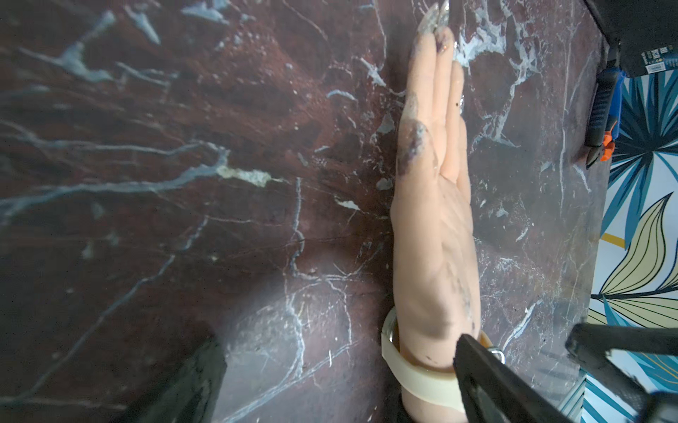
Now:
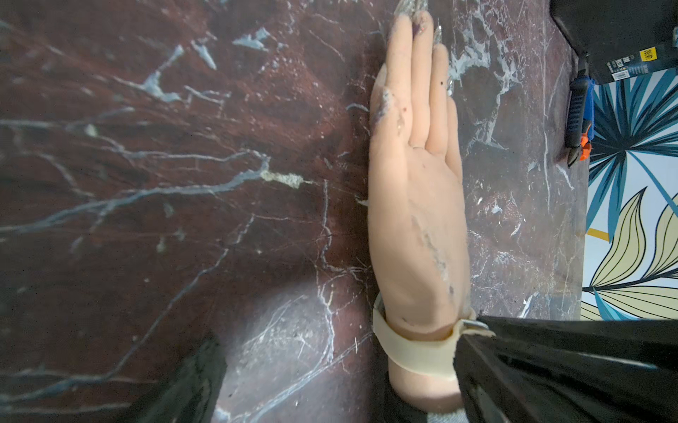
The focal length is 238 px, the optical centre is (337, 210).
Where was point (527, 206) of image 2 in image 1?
[537, 209]
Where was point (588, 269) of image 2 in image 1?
[599, 276]
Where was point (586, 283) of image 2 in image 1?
[595, 291]
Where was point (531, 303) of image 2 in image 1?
[534, 312]
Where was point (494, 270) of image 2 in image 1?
[494, 277]
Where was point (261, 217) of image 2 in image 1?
[216, 219]
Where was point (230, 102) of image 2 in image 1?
[177, 83]
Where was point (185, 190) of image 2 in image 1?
[119, 188]
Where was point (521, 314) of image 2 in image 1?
[521, 323]
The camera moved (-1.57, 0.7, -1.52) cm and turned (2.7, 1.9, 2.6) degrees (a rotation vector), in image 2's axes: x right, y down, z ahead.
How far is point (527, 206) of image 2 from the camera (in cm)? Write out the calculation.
Same point in image 1: (537, 209)
Lens distortion: small
With the camera's turn undone = (537, 209) rotated by (-2.7, -1.9, -2.6) degrees = (524, 211)
Parallax in y = 211 - 206 = 5 px, too small to triangulate
Depth by eye: about 30.2 cm
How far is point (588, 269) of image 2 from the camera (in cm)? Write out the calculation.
Same point in image 1: (599, 276)
Lens distortion: small
With the camera's turn undone = (599, 276) rotated by (-2.7, -1.9, -2.6) degrees = (588, 274)
Parallax in y = 274 - 269 = 5 px, too small to triangulate
Depth by eye: about 55.1 cm
